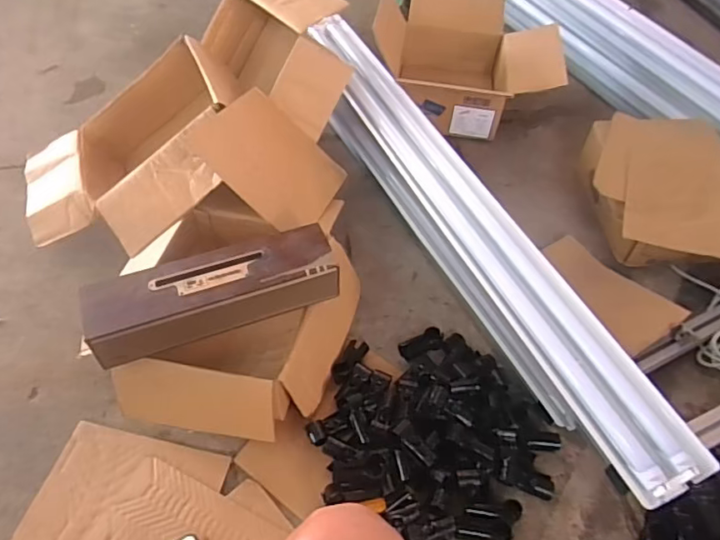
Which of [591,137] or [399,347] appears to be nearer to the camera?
[399,347]

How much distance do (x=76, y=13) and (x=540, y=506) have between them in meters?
1.874

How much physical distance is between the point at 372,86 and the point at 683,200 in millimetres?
721

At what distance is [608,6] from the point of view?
66.68 inches

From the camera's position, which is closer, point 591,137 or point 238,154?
point 238,154

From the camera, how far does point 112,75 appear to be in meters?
1.549

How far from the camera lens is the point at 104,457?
0.860m

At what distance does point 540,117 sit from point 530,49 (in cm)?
22.3

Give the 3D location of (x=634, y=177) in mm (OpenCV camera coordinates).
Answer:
(623, -211, 1240)

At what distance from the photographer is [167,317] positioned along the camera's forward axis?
0.789 meters

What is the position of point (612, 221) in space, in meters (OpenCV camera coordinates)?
(0.538, -0.104, 1.162)

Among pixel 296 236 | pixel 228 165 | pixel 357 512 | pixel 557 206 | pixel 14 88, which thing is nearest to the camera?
pixel 357 512

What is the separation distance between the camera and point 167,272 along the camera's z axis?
844 mm

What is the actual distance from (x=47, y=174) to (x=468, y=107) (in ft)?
3.238

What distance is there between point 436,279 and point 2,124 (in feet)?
3.834

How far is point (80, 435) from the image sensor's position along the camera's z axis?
0.883 m

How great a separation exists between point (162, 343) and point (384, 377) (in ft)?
1.212

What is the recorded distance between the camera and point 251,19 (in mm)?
1339

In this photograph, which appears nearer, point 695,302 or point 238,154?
point 238,154

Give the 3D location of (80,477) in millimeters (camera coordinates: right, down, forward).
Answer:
(-431, 319, 842)

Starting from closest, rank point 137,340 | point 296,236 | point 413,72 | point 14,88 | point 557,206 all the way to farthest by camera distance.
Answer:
point 137,340 < point 296,236 < point 557,206 < point 14,88 < point 413,72

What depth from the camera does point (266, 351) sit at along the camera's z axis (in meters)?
1.005

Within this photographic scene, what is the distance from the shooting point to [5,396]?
922 mm
